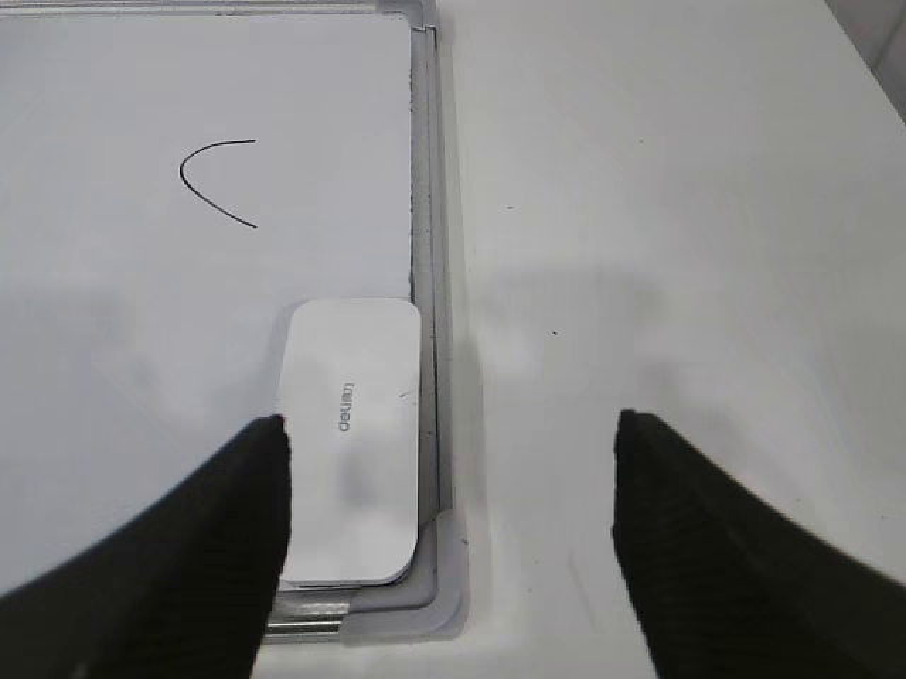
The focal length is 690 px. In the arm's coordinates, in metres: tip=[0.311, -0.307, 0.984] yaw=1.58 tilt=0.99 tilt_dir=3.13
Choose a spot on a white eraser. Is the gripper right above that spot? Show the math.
White eraser: pixel (348, 440)
Going straight down, the gripper lands at: (429, 625)
Error right in the image ~ -0.034 m
Error up in the image ~ 0.067 m
Image right, in the arm's axes = (cos(yaw), sin(yaw)) = (cos(1.58), sin(1.58)) = (-0.009, 1.000)
Image up, in the arm's axes = (-sin(yaw), cos(yaw)) = (-1.000, -0.009)
Move = error right * image right + error up * image up = -0.034 * (-0.009, 1.000) + 0.067 * (-1.000, -0.009) = (-0.067, -0.035) m
Goal = tip + move = (0.311, -0.307) + (-0.067, -0.035) = (0.244, -0.342) m
Length of the move = sqrt((-0.067)**2 + (-0.035)**2) = 0.076 m
Lined up (within 0.02 m)? 0.076 >= 0.02, so no
